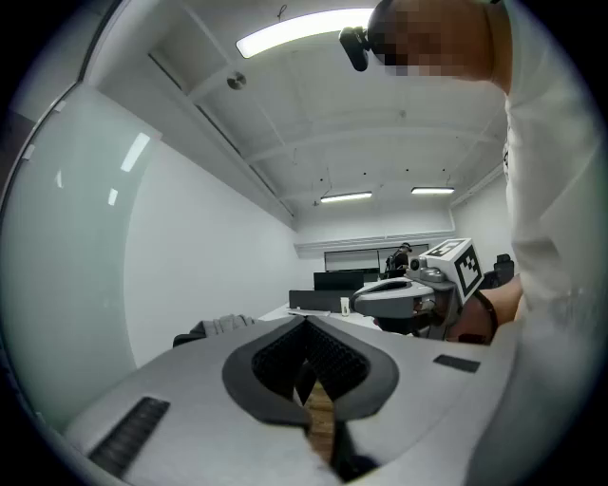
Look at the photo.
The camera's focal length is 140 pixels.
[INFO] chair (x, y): (214, 329)
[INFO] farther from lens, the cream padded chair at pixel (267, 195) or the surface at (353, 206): Can't see any cream padded chair.
